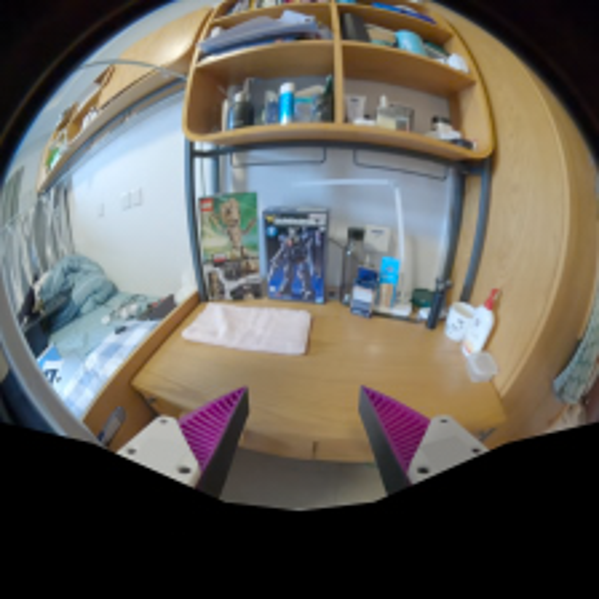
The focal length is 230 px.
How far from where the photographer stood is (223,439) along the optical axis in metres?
0.087

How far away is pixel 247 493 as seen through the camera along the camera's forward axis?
0.731 meters

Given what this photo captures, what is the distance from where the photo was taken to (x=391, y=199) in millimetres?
729

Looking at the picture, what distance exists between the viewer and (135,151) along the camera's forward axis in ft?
2.476

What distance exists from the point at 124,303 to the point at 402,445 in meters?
1.413

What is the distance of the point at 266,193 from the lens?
2.638 feet

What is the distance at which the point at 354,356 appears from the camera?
562 millimetres

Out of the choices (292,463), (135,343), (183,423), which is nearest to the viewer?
(183,423)

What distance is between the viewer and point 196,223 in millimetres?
677

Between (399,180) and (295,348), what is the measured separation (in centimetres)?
65.8

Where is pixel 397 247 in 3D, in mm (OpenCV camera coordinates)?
(363, -192, 810)

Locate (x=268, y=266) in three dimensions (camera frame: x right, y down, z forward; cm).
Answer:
(-10.1, -10.5, 74.4)

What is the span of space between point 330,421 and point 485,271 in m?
0.593

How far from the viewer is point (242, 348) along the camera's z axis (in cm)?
58.4

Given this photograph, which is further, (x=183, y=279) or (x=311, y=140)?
(x=183, y=279)

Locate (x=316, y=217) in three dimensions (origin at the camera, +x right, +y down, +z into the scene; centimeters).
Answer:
(4.8, -22.9, 63.5)

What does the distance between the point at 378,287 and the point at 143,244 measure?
44.81 inches

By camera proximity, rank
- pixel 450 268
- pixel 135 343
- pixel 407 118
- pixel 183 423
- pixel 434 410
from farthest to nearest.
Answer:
1. pixel 450 268
2. pixel 135 343
3. pixel 407 118
4. pixel 434 410
5. pixel 183 423

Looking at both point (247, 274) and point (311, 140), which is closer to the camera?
point (311, 140)

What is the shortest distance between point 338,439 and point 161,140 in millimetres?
1257

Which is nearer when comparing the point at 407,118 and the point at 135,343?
the point at 407,118

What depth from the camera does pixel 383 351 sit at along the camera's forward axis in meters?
0.575

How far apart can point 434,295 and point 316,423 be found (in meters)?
0.491
